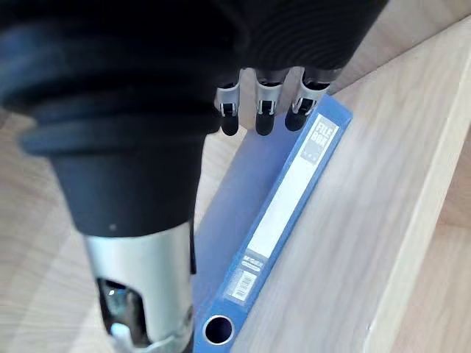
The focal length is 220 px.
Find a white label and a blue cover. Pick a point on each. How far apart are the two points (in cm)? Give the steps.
White label: pixel (305, 165), depth ~ 22.6 cm
Blue cover: pixel (224, 293), depth ~ 21.0 cm
Offset in the image plane ~ 14.9 cm
Depth offset = 22.6 - 21.0 = 1.6 cm
Distance = sqrt(offset in the image plane**2 + depth offset**2) = sqrt(14.9**2 + 1.6**2) = 15.0 cm
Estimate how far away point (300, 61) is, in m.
0.08
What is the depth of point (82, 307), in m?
0.36
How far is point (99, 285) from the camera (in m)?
0.07
